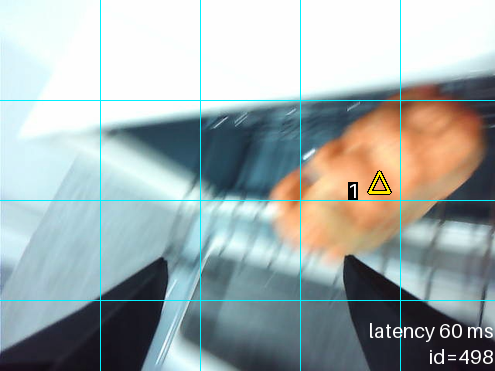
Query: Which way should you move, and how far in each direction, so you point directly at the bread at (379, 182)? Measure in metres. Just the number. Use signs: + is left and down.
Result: -0.055, -0.017
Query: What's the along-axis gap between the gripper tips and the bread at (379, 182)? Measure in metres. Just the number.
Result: 0.040
